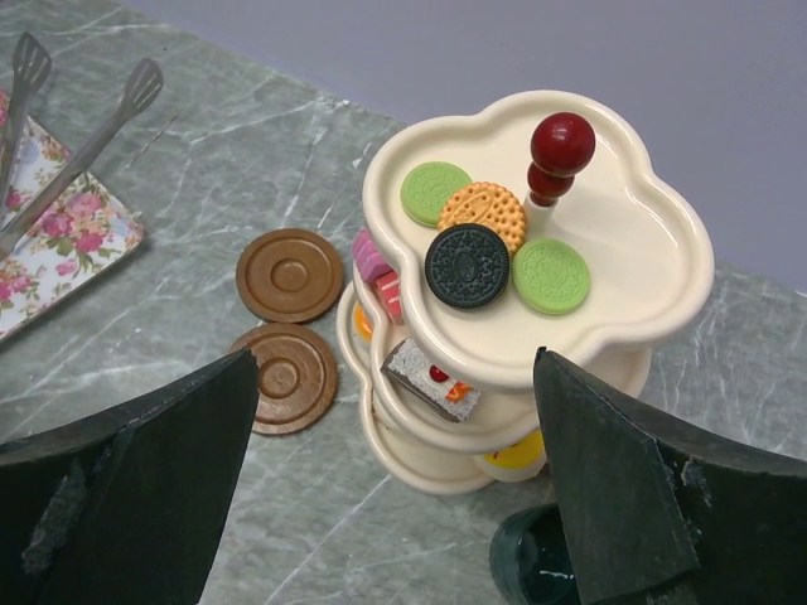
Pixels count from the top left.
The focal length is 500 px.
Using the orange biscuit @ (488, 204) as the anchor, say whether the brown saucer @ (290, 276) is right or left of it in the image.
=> left
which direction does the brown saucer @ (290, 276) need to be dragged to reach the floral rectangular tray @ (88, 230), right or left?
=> left
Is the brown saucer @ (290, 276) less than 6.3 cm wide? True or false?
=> False
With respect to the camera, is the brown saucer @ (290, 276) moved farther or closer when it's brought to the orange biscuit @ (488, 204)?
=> closer
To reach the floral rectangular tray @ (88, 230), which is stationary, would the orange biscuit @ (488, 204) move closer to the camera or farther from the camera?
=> farther
